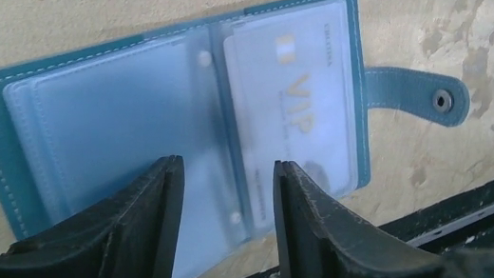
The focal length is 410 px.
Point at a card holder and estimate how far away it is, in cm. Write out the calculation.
Position in the image: (241, 89)
Edge pixels: (1, 200), (463, 85)
Span in pixels = sqrt((463 - 1)**2 + (200 - 85)**2) = 476 px
Real span ~ 17.5 cm
Depth = focal length * real span / span in pixels = 410 * 17.5 / 476 = 15.1 cm
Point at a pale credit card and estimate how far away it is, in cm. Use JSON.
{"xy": [286, 49], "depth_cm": 16.7}
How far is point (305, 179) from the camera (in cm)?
11.8
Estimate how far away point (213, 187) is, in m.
0.17
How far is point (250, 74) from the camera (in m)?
0.16
